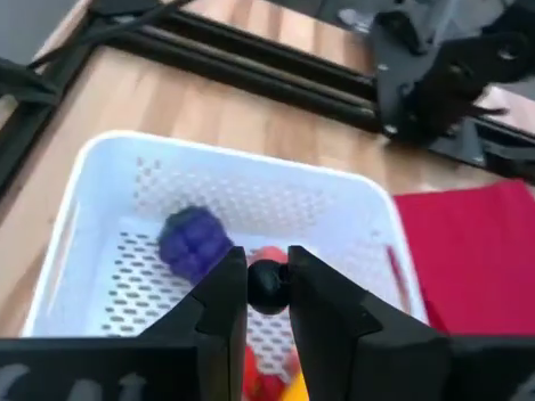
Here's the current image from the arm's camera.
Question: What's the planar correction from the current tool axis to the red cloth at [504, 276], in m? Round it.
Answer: Right 0.24 meters, down 0.12 meters

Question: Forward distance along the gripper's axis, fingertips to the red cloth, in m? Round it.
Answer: Approximately 0.19 meters

